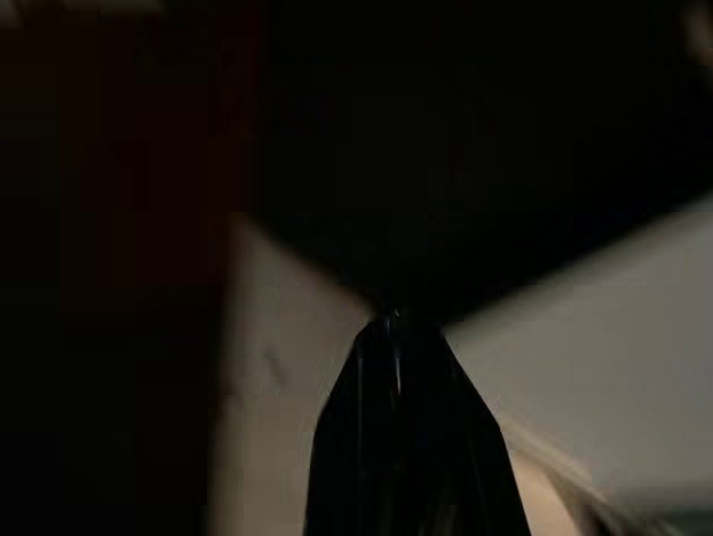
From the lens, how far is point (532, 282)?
785 mm

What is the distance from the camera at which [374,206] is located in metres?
0.870

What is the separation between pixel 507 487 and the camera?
0.068m

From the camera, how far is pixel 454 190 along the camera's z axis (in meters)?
0.825

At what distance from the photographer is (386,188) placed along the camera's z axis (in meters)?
0.842

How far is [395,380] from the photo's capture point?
77 millimetres

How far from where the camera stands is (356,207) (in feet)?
2.881

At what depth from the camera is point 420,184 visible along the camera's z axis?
828mm

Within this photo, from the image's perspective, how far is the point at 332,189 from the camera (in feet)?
2.818
